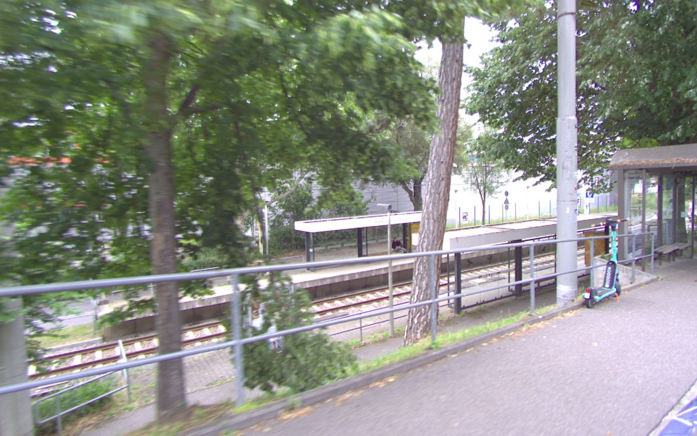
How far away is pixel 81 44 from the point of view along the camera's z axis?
5.80 ft

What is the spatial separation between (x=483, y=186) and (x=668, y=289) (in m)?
36.0

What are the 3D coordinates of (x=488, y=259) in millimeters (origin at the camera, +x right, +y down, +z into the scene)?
(9951, 2820, 29577)

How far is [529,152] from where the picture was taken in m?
14.7

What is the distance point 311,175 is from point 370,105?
68.2 inches

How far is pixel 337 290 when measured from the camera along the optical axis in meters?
23.1

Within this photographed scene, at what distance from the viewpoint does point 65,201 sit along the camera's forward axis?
339 cm

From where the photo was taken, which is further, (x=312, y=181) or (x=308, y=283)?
(x=308, y=283)

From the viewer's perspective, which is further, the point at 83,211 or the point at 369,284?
the point at 369,284

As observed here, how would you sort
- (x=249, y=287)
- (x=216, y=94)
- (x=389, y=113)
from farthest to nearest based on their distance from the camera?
1. (x=249, y=287)
2. (x=389, y=113)
3. (x=216, y=94)

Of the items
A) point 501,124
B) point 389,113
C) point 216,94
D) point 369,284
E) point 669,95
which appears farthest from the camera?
point 369,284

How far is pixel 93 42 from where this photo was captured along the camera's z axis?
1.83 metres

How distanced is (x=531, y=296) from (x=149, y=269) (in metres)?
15.8

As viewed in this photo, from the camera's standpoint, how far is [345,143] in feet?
12.8

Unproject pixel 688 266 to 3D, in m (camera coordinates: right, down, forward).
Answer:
(8.22, 1.11, 10.01)

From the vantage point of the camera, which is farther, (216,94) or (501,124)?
(501,124)

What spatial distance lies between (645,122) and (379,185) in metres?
28.3

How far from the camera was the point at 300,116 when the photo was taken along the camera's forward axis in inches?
148

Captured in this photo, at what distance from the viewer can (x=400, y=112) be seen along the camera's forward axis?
356 cm

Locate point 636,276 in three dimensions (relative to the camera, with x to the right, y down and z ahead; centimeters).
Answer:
(607, 118, 875)

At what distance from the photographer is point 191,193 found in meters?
4.28

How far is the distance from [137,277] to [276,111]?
3166mm

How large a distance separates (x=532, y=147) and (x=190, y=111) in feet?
43.9
